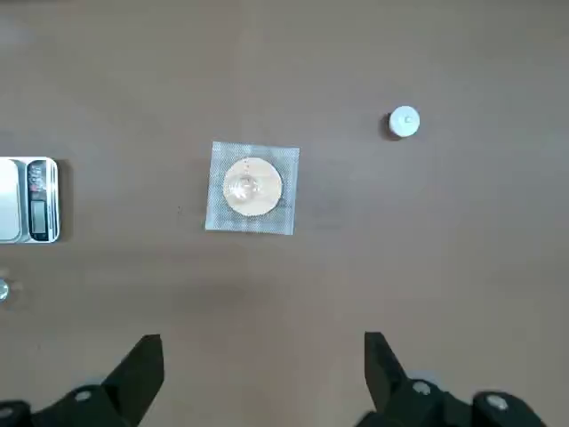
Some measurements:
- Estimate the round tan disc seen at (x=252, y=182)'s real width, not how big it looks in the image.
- The round tan disc seen at (x=252, y=182): about 8.2 centimetres.
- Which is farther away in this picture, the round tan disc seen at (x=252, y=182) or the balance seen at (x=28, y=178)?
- The balance is further.
